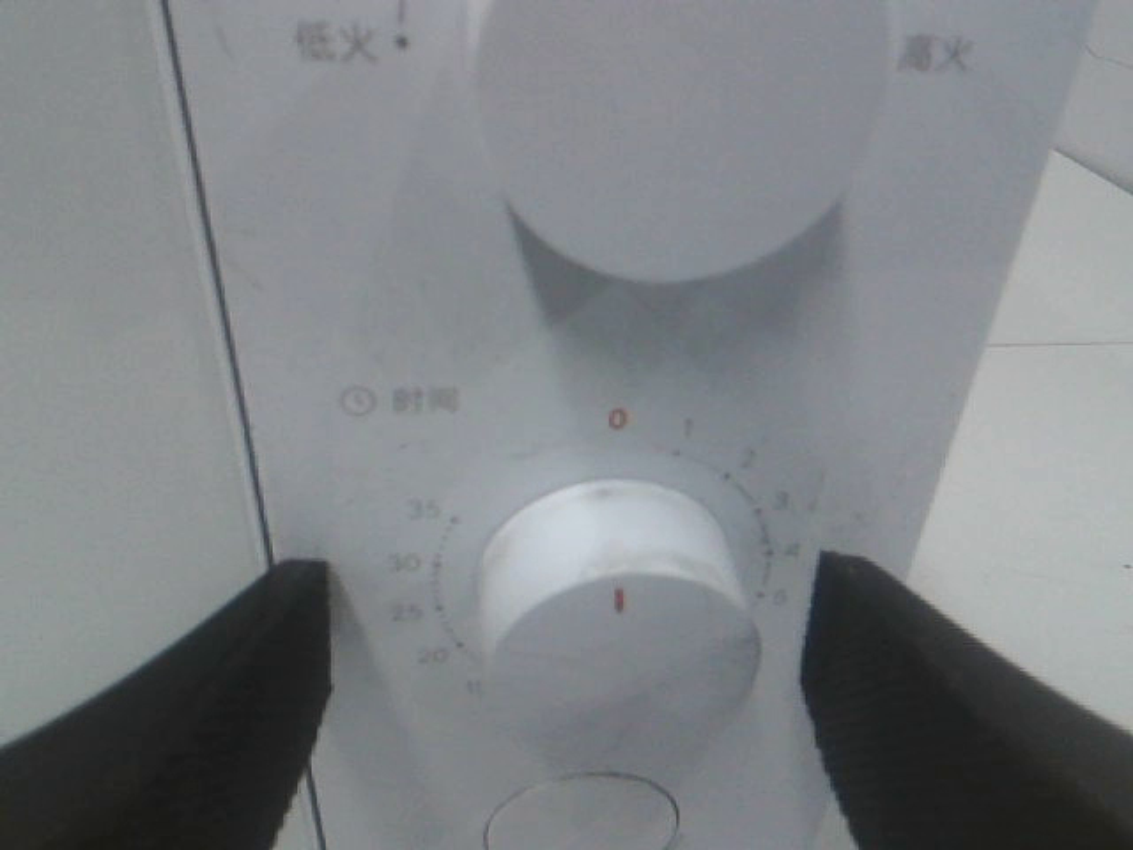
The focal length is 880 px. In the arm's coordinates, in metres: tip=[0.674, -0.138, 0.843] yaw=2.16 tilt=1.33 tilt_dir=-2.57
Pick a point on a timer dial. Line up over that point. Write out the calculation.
Timer dial: at (615, 611)
Going straight down, the gripper lands at: (568, 620)
Error right in the image ≈ 0.005 m
Error up in the image ≈ -0.007 m
Image right, in the arm's axes = (cos(yaw), sin(yaw)) = (cos(2.16), sin(2.16)) = (-0.556, 0.831)
Image up, in the arm's axes = (-sin(yaw), cos(yaw)) = (-0.831, -0.556)
Move = error right × image right + error up × image up = 0.005 × (-0.556, 0.831) + (-0.007) × (-0.831, -0.556) = (0.003, 0.008) m
New position = tip + move = (0.674, -0.138) + (0.003, 0.008) = (0.677, -0.130) m
Distance to move = √(0.003² + 0.008²) = 0.009 m
Already lined up (within 0.02 m)? 0.009 < 0.02, so yes
